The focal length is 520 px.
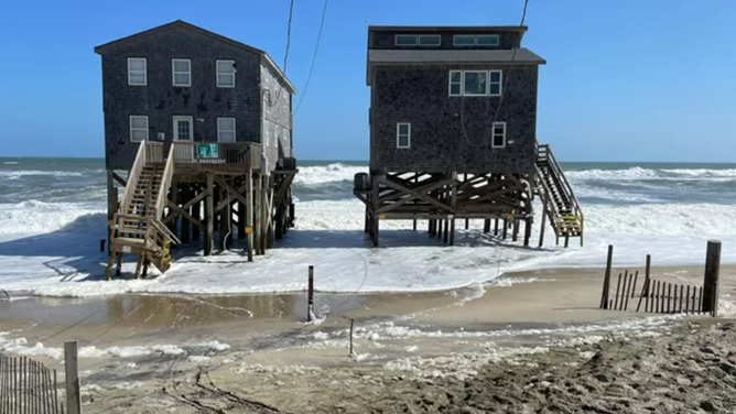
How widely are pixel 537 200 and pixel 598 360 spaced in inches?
1454

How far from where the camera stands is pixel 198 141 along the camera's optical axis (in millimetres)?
22062

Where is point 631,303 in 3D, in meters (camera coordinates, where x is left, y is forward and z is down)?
(-7.42, 14.70, 2.71)

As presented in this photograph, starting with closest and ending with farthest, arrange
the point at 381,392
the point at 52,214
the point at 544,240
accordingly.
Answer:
the point at 381,392
the point at 544,240
the point at 52,214

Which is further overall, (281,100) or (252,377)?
(281,100)

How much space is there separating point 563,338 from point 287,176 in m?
20.7

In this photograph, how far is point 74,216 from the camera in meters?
33.9

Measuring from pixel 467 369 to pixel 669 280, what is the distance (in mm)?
12737

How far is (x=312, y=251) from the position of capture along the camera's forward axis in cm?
2469

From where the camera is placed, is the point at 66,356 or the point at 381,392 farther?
the point at 381,392

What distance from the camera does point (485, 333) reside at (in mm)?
11938

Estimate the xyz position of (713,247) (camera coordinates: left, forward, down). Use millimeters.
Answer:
(-8564, 12969, 997)

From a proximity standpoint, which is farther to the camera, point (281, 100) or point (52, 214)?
point (52, 214)

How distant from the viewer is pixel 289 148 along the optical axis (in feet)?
109

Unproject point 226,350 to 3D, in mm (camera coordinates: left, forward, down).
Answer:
(2941, 10867, 2987)

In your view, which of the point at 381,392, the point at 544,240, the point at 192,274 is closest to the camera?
the point at 381,392

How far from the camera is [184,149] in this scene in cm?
2109

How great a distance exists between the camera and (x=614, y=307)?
46.1ft

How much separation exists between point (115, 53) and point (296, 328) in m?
16.2

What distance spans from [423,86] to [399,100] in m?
1.30

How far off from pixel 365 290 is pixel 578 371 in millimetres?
8937

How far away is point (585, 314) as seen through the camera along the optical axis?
1354 centimetres

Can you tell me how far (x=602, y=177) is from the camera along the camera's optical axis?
78.8m
